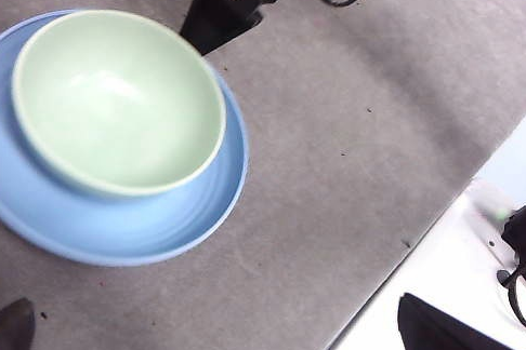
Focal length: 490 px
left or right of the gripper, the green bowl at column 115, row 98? left
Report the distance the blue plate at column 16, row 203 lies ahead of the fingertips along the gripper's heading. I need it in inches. 7.7 in
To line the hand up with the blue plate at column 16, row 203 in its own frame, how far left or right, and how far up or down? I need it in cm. left by 13.4 cm and down by 5.0 cm
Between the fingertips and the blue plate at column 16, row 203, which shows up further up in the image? the blue plate at column 16, row 203
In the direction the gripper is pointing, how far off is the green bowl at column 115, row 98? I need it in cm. 28.4 cm
